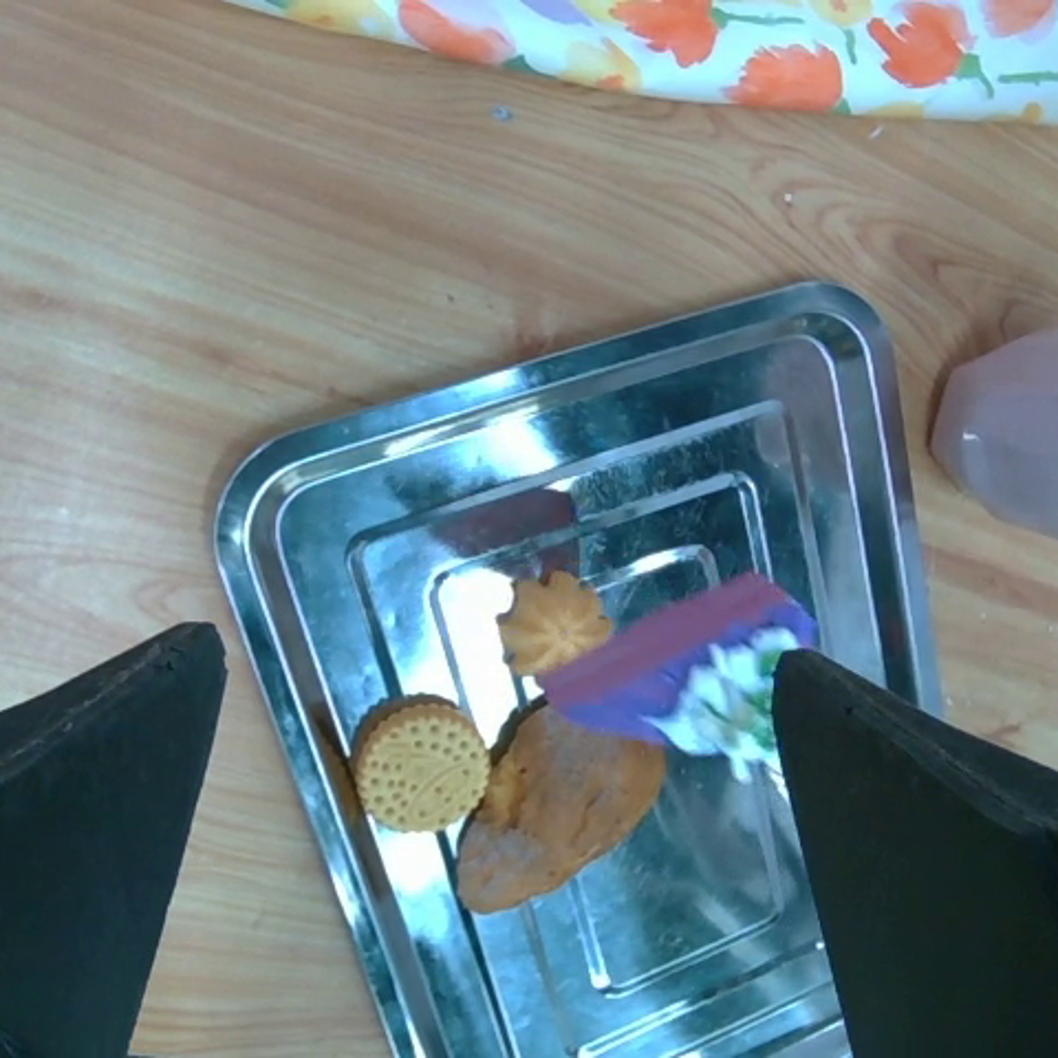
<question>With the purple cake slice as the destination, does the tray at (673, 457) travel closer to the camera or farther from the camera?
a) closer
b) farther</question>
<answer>a</answer>
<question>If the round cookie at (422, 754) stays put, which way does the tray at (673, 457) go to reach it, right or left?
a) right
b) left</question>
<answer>b</answer>
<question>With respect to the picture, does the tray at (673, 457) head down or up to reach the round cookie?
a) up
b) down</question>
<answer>b</answer>
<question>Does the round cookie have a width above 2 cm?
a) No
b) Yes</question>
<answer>b</answer>
